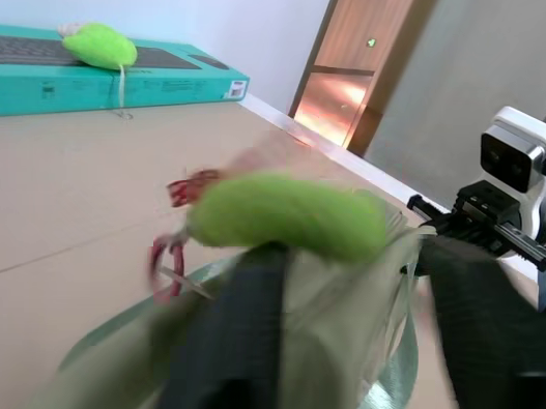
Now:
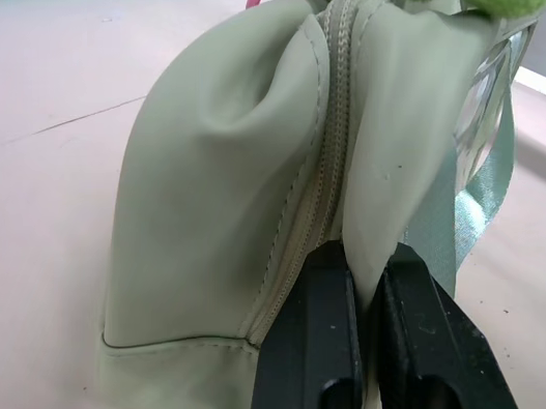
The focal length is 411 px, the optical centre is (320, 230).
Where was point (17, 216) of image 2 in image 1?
out of view
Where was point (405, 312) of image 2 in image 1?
on the gripper
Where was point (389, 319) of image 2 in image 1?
on the gripper
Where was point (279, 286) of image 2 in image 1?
out of view
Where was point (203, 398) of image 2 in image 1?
out of view
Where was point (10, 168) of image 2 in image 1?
out of view
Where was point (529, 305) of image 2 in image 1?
out of view
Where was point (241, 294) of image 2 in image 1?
out of view
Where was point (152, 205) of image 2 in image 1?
out of view
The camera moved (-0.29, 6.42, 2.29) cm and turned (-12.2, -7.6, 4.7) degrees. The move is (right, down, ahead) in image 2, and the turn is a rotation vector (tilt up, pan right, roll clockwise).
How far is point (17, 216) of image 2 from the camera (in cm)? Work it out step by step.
Same point in image 1: out of view, so can't triangulate
Depth by eye ~ 21.1 cm
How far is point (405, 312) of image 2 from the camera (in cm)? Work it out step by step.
Same point in image 1: it moves with the camera, so can't triangulate
Depth by eye ~ 6.4 cm
